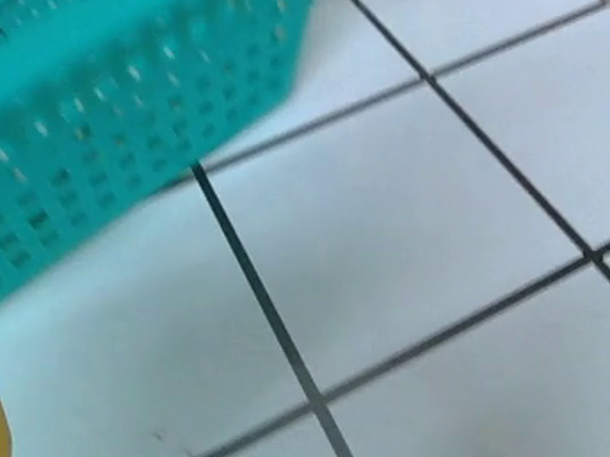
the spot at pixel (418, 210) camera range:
0.243 metres
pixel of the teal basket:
(121, 80)
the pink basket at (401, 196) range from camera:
No pink basket visible
